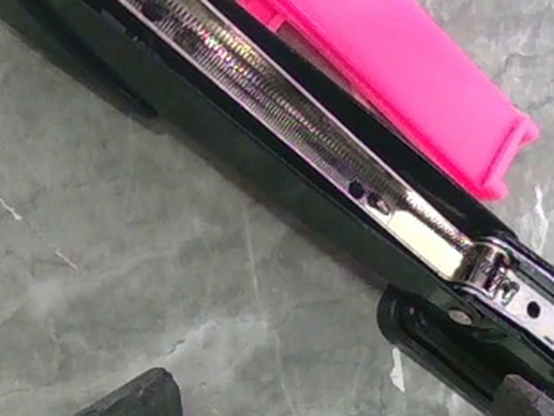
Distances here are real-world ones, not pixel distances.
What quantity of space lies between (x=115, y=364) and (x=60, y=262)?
0.080 ft

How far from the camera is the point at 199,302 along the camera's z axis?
176mm

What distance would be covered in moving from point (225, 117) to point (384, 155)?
39 millimetres

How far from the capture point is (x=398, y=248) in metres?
0.171

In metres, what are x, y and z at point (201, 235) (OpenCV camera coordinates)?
(-0.016, 0.007, 0.179)

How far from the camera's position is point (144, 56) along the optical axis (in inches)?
6.22

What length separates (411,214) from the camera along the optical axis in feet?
0.574

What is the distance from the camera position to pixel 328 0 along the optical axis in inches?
7.19

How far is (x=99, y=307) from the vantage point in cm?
16.8

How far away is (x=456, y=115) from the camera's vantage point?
193 mm

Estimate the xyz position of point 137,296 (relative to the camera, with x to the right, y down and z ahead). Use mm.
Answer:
(-30, 20, 171)

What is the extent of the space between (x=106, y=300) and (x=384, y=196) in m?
0.064

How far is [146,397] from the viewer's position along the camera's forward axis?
0.419ft

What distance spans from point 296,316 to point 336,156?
4.0 cm

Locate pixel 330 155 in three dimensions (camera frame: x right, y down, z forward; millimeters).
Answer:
(12, -11, 169)

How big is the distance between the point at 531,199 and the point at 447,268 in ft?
0.184

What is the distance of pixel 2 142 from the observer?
167 millimetres
